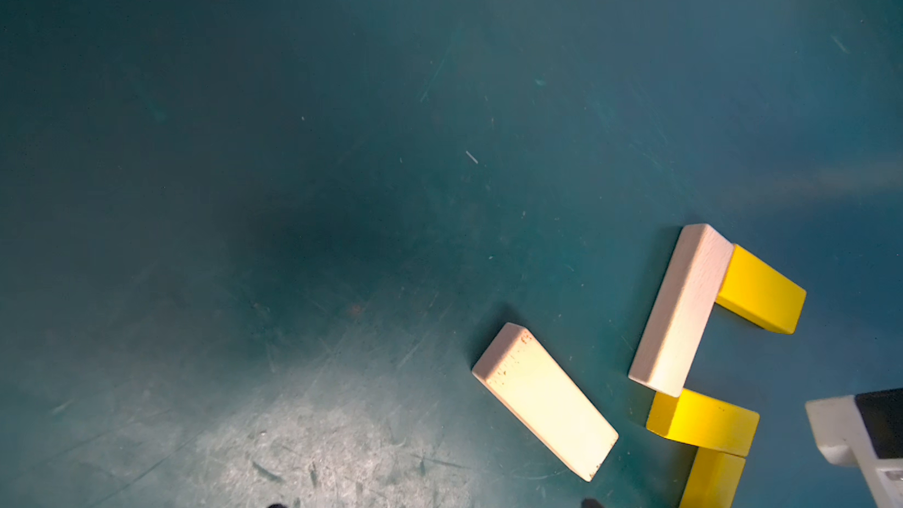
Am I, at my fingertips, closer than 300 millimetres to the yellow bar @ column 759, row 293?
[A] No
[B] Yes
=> B
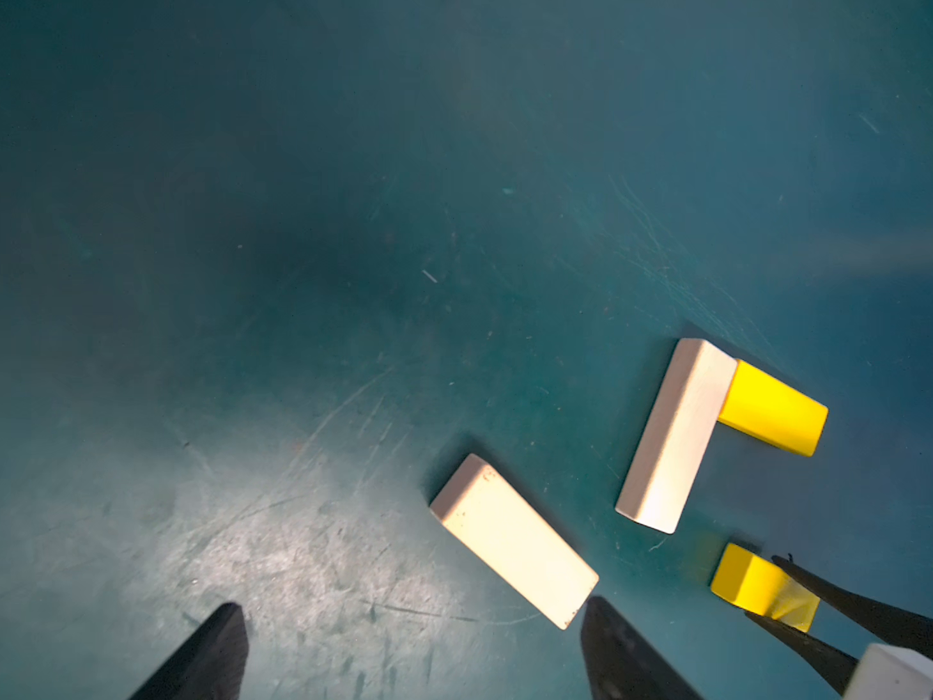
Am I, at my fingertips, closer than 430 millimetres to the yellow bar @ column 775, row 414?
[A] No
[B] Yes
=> B
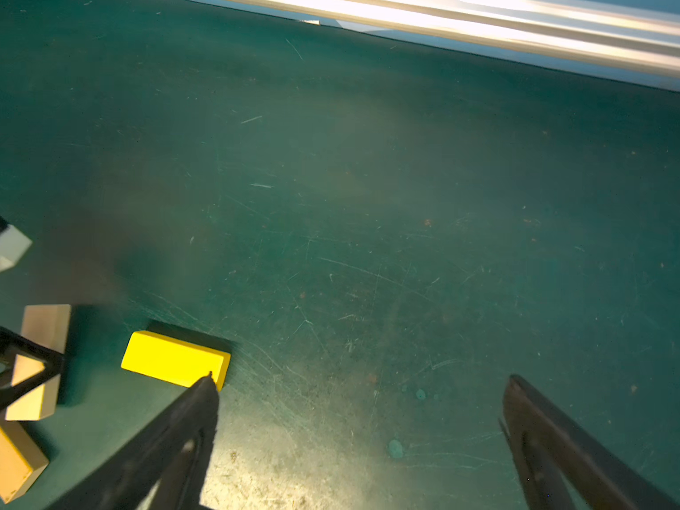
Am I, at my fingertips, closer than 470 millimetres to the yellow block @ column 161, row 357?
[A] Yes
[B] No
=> A
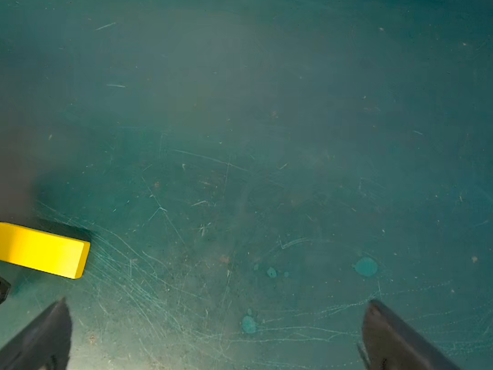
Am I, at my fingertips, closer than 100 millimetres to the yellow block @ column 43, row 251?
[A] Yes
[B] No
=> B
